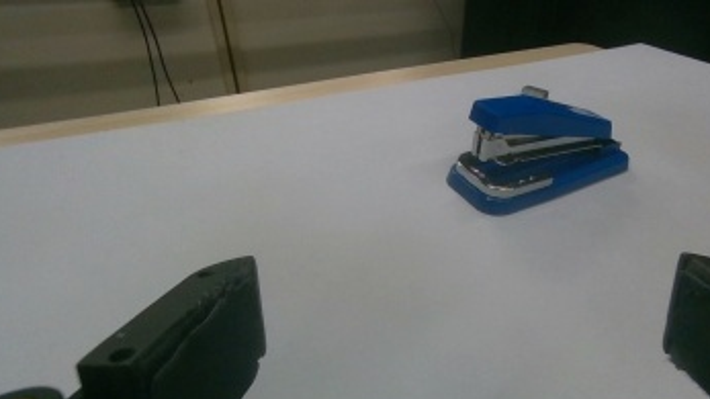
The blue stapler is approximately 68 mm in width.
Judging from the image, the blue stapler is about 110 mm long.
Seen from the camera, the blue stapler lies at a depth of 290 mm.
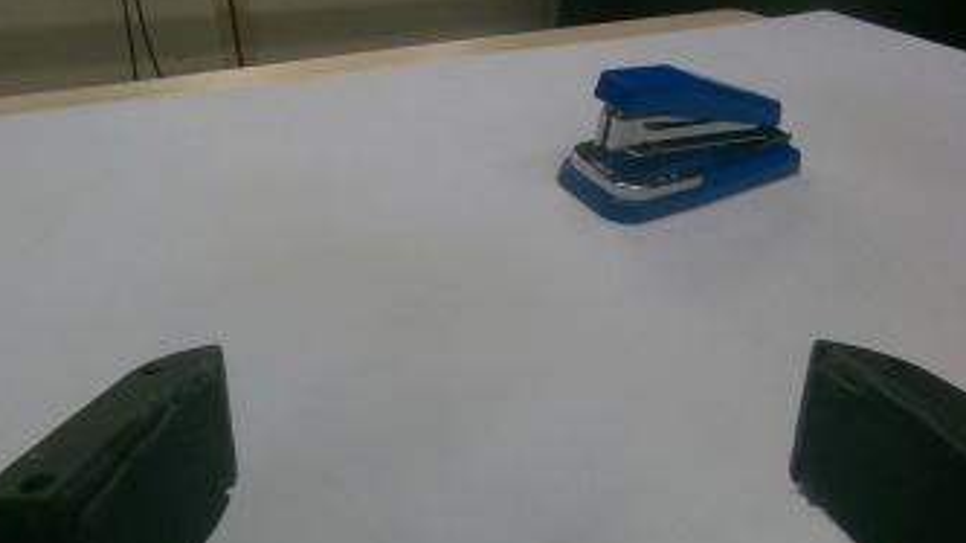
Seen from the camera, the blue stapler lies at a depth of 305 mm.
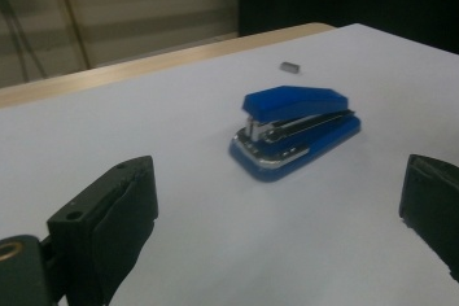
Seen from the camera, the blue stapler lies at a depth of 244 mm.
